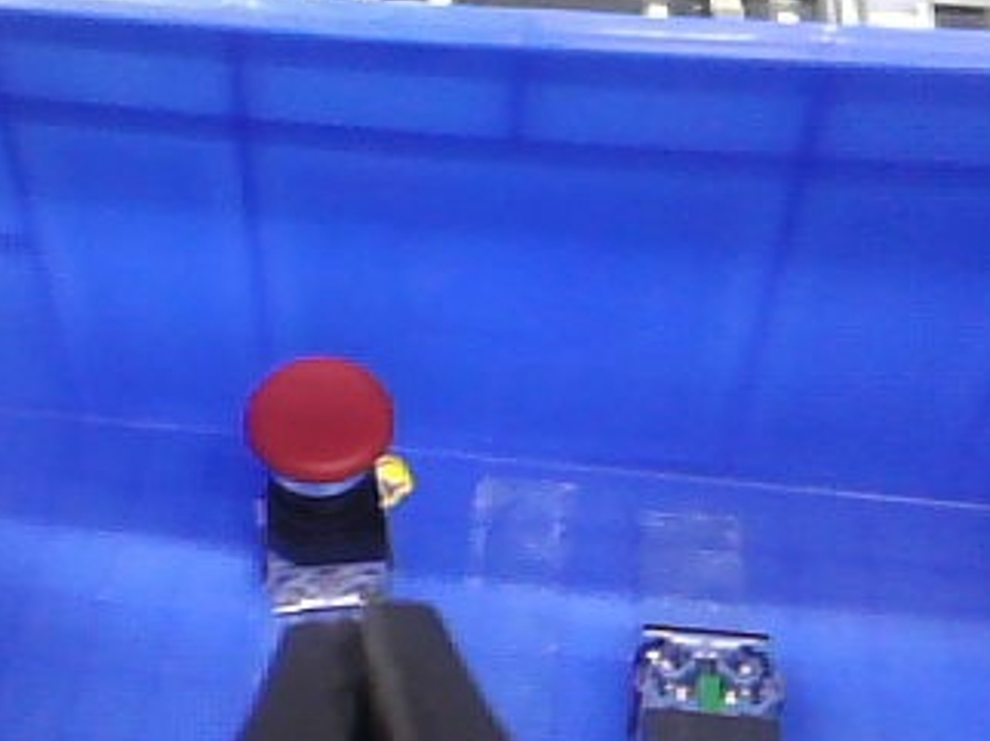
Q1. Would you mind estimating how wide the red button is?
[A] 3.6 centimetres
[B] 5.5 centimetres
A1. A

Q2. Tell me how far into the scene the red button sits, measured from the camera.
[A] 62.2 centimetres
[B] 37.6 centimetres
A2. B

